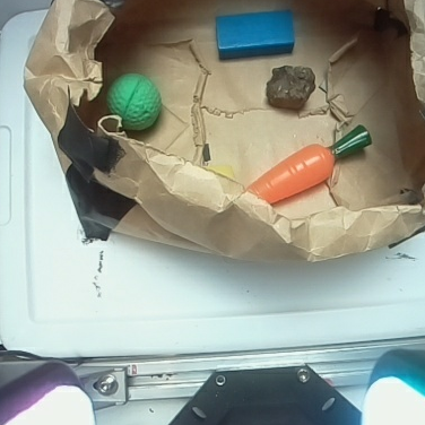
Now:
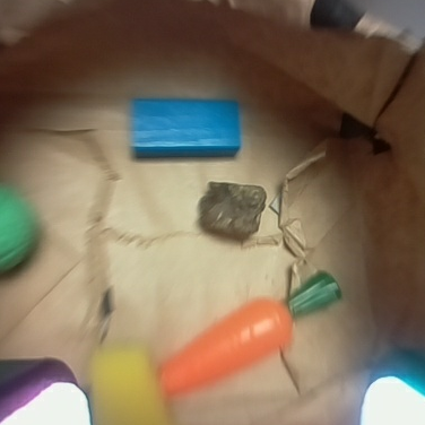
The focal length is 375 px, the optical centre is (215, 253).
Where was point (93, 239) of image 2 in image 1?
[195, 113]
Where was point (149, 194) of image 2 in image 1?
[231, 82]
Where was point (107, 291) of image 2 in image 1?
[205, 146]
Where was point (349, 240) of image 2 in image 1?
[383, 107]
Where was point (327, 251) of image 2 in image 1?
[365, 117]
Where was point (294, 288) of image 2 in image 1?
[337, 140]
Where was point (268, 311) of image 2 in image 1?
[316, 151]
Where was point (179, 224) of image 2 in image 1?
[253, 102]
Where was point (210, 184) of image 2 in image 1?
[273, 70]
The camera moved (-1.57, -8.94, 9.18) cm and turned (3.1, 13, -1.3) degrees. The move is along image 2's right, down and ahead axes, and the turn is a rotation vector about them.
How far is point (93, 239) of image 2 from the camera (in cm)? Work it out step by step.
Match in image 1: (195, 113)
Lens distortion: small
With the camera's turn undone = (195, 113) rotated by (-3.1, -13, 1.3) degrees = (111, 130)
Disparity in y = 130 − 239 = -109 px
Pixels from centre = 130 − 253 = -123 px
Depth = (focal length × move down − pixels from centre × move ahead) ÷ disparity = (375 × (-8.94) − (-123) × 9.18) ÷ (-109) = (-3352.5 − (-1129.14)) ÷ (-109) = -2223.36 ÷ (-109) = 20.4 cm
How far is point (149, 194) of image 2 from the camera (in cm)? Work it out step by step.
Match in image 1: (231, 82)
Lens distortion: small
With the camera's turn undone = (231, 82) rotated by (-3.1, -13, 1.3) degrees = (149, 103)
Disparity in y = 103 − 194 = -91 px
Pixels from centre = 103 − 253 = -150 px
Depth = (focal length × move down − pixels from centre × move ahead) ÷ disparity = (375 × (-8.94) − (-150) × 9.18) ÷ (-91) = (-3352.5 − (-1377)) ÷ (-91) = -1975.5 ÷ (-91) = 21.7 cm
